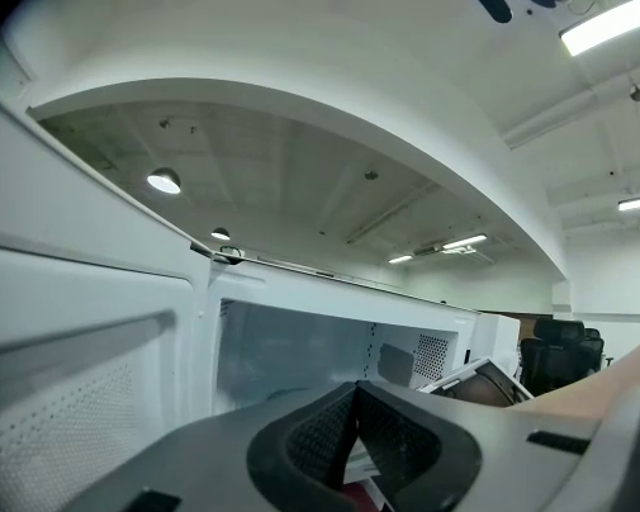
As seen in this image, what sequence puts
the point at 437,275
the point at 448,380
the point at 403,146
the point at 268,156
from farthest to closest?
the point at 437,275
the point at 268,156
the point at 403,146
the point at 448,380

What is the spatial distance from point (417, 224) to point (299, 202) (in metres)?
2.75

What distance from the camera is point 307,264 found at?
5489mm

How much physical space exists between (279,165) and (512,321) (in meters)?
3.89

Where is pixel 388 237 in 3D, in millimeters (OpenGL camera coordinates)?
(1789, 518, -4858)

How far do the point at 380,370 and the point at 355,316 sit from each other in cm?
27.0

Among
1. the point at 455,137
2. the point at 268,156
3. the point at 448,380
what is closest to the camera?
the point at 448,380

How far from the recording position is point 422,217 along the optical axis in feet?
12.08

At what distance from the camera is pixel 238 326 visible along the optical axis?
34.4cm

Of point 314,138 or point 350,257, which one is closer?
point 314,138

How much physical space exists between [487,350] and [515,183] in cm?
278.5

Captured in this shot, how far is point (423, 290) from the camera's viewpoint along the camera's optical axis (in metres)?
5.24

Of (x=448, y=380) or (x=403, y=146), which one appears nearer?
(x=448, y=380)

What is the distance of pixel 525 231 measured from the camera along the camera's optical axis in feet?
4.92

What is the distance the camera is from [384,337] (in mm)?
362

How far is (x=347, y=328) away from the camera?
42.2cm

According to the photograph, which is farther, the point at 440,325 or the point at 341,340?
the point at 341,340

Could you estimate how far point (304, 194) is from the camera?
13.642 ft

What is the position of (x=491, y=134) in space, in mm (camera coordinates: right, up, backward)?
(1974, 1586, -1621)

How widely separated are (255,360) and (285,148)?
134.36 inches

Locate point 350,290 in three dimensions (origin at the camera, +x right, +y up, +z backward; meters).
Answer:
(0.027, -0.031, -0.165)

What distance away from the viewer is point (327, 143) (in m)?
2.80

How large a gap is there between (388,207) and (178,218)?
18.691ft
